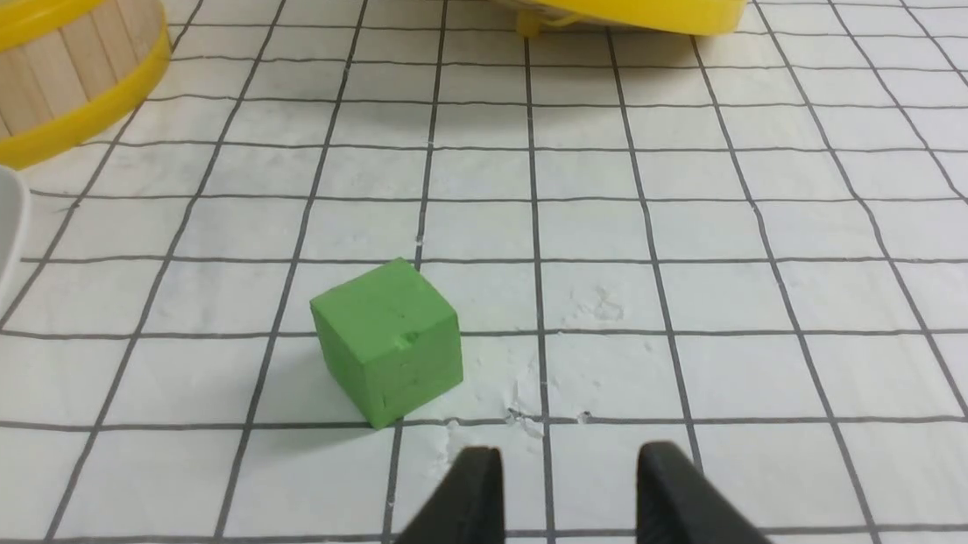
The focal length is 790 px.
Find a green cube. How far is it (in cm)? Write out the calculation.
Position in the image: (389, 333)
Edges: (356, 278), (426, 401)
Span in the image = sqrt((426 - 356)**2 + (401 - 278)**2) = 142 px
True span ~ 4.7 cm
Distance = focal length * true span / span in the image = 790 * 4.7 / 142 = 26.1 cm
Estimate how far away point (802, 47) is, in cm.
47.2
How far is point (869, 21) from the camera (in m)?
0.498
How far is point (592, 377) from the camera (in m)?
0.282
